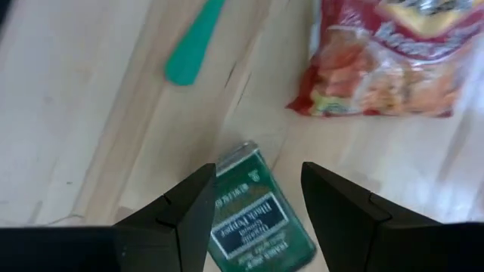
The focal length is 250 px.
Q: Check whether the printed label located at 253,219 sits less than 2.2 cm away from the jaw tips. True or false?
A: False
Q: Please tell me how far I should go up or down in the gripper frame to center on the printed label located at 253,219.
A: Down 4.1 cm
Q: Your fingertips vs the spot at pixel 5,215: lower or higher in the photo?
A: Higher
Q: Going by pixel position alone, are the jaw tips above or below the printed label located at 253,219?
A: Above
